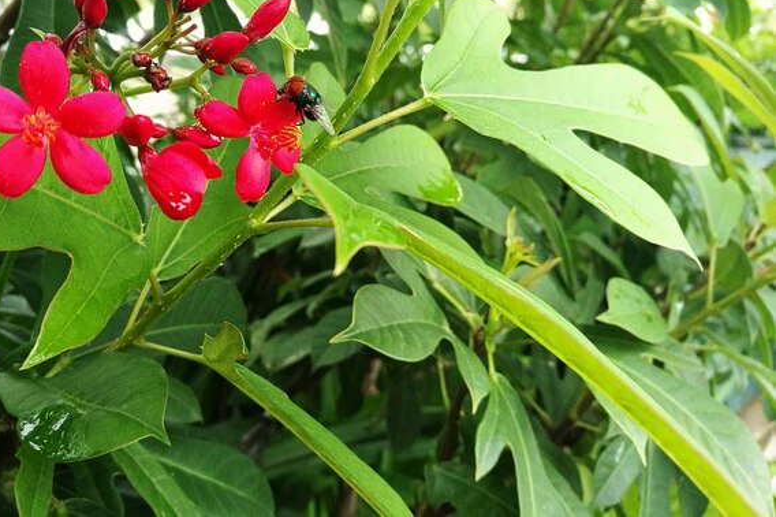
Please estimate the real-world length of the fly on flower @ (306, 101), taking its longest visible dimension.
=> roughly 1.1 centimeters
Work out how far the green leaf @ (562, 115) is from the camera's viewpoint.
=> roughly 22.3 centimeters
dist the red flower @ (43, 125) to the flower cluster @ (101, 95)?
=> roughly 0.9 centimeters
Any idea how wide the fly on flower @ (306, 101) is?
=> roughly 0.5 centimeters
